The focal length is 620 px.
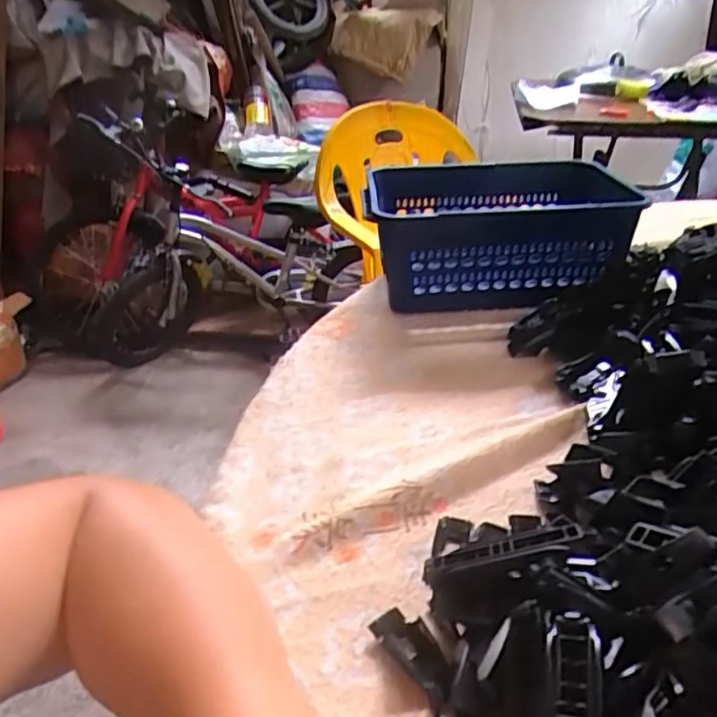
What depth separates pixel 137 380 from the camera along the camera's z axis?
1835 mm

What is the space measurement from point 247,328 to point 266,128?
2.140 ft

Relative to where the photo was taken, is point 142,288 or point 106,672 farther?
point 142,288

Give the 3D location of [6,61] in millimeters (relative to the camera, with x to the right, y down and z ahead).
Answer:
(-854, -720, 1506)

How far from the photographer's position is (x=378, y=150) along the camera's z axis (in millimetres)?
1984

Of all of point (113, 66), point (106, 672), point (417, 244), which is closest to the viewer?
point (106, 672)

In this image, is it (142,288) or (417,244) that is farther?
(142,288)

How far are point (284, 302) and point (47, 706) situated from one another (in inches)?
50.50

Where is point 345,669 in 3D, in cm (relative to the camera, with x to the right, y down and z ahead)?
(-0.6, 14.4, 28.8)

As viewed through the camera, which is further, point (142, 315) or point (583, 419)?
point (142, 315)

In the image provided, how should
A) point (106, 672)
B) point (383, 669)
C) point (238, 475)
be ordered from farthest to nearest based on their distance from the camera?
point (238, 475) > point (383, 669) > point (106, 672)

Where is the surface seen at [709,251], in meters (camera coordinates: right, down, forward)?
(0.282, -0.086, 0.499)

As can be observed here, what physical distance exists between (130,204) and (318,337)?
4.582 feet

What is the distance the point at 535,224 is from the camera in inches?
22.10

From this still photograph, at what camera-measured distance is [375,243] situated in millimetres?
1457

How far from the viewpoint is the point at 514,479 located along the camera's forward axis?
1.288ft

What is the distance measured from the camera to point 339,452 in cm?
42.1

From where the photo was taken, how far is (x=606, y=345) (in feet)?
1.578

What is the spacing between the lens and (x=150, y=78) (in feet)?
4.721

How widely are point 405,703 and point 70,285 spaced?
6.121 ft

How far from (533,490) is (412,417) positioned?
103 millimetres

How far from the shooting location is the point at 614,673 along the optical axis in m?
0.243

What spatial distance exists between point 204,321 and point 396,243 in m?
1.607
